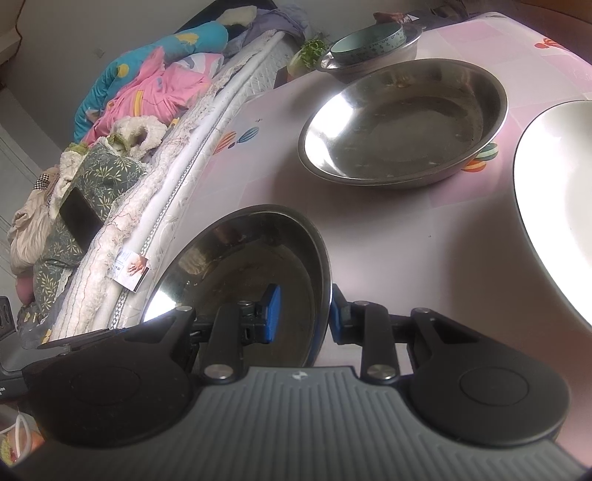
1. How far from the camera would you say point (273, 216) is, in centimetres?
18.5cm
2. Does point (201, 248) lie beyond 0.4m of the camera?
no
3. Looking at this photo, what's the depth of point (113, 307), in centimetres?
37.8cm
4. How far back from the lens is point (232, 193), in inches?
13.6in
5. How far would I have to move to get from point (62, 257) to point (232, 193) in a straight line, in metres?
0.489m
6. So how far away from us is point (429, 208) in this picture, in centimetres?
18.2cm
